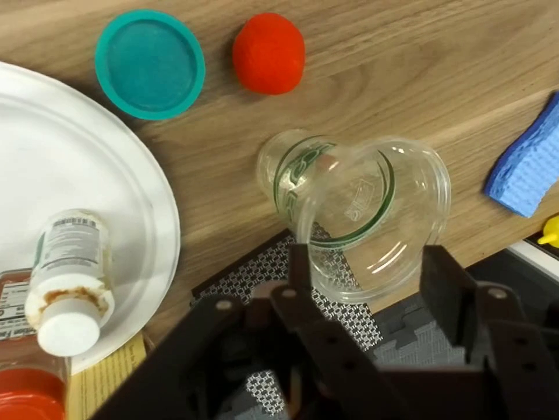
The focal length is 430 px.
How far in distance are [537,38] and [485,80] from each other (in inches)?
2.20

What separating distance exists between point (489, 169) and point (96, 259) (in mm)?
350

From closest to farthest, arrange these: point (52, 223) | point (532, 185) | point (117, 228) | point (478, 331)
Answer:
point (478, 331) < point (52, 223) < point (117, 228) < point (532, 185)

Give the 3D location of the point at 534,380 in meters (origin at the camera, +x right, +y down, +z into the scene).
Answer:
(0.049, 0.033, 0.081)

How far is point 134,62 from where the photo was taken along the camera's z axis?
208 millimetres

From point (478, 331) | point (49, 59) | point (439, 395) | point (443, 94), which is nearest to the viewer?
point (439, 395)

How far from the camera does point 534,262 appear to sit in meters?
0.459

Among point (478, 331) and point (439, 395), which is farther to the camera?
point (478, 331)

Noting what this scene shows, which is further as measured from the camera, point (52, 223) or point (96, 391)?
point (96, 391)

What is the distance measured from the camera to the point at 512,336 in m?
0.096

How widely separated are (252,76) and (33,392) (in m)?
0.195

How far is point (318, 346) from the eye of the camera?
93 mm

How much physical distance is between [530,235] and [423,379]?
1.535ft

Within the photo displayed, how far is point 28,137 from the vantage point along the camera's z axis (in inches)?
9.80

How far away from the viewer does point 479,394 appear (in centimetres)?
8.7

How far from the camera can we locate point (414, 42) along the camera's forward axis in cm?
31.5

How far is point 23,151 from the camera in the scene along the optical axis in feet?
0.825

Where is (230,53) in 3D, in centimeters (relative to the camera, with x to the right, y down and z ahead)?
(-3.1, -9.9, 27.1)

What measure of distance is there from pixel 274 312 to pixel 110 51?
151 millimetres

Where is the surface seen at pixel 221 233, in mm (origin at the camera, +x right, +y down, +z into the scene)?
(-44, 18, 326)

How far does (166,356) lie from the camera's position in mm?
97

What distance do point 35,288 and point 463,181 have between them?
0.353 metres

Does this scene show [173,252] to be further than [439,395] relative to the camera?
Yes
